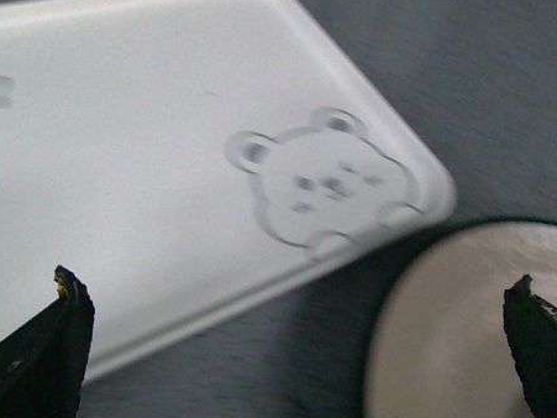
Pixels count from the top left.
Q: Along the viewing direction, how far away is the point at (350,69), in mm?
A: 364 mm or so.
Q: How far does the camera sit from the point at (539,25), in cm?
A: The point at (539,25) sits about 47.9 cm away.
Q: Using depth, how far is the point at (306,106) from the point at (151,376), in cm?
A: I'd say 20.6 cm.
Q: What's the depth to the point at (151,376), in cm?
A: That's 21.8 cm.
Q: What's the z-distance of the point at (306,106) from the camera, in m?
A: The camera is 0.343 m from the point at (306,106).
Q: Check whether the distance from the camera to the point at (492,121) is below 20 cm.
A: No
